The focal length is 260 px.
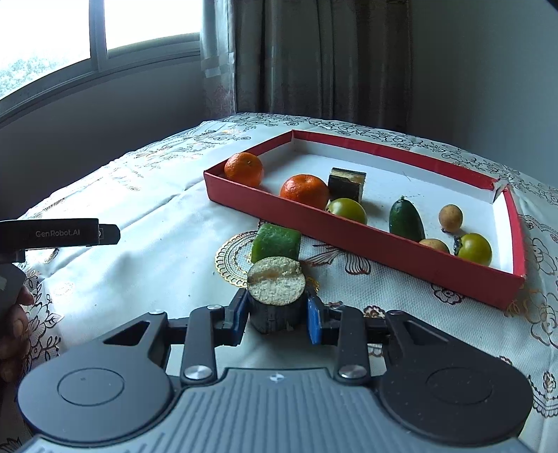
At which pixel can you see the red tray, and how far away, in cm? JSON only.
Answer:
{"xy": [363, 240], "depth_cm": 19.1}

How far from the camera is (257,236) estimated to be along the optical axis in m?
0.19

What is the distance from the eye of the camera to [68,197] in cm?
33.2

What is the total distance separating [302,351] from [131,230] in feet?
0.69

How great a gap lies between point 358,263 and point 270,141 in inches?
8.79

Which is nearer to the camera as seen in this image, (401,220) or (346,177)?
(401,220)

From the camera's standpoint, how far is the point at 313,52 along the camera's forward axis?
726mm

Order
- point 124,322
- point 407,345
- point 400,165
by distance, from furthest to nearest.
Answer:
point 400,165, point 124,322, point 407,345

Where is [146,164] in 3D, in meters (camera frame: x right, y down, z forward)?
(-0.229, -0.109, 0.407)

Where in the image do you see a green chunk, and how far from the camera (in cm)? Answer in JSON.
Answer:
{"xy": [277, 242], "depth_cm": 18.1}

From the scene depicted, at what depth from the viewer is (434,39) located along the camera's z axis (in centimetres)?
78.4

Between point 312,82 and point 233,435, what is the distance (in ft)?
3.02

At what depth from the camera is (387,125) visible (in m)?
1.10

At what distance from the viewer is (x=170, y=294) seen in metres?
0.18

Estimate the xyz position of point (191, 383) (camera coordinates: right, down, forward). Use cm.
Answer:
(-2.1, 3.8, 5.3)

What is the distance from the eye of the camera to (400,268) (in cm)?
18.4

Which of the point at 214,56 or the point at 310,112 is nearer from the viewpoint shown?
the point at 214,56

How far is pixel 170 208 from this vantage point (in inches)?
11.04

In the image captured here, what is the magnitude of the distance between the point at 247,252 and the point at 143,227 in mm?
123
